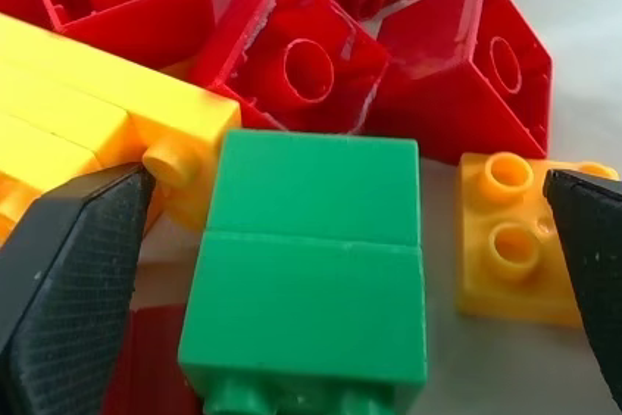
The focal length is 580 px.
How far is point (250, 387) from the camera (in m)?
0.08
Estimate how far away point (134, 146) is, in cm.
10.4
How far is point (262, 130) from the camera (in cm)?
9.8
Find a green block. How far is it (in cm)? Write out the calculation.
Location: (309, 290)
Opposite edges: (191, 283), (425, 299)
Span in the image = √((425 - 191)² + (299 - 283)²) = 235 px
Actual span ≈ 3.3 cm
Distance from the camera = focal length · actual span / span in the image = 580 · 3.3 / 235 = 8.1 cm
